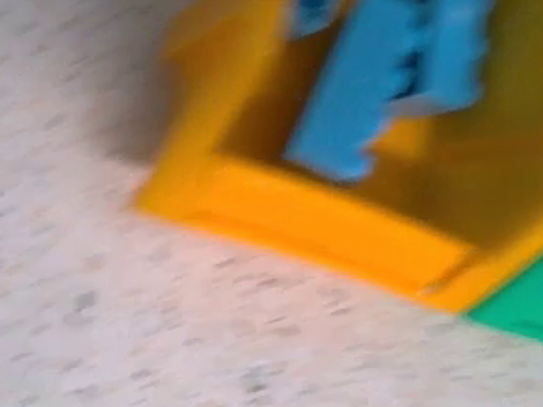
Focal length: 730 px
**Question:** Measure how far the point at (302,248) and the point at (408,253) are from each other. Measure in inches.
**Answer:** 1.4 inches

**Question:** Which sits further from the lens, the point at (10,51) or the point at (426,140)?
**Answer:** The point at (426,140)

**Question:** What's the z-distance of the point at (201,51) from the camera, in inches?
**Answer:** 8.2 inches

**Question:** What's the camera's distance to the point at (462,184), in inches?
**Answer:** 10.1 inches

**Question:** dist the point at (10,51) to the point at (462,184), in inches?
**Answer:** 6.2 inches

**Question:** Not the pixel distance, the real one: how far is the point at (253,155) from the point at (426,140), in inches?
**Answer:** 2.9 inches

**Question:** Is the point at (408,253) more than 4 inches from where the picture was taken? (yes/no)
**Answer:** Yes

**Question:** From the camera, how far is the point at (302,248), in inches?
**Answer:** 8.7 inches

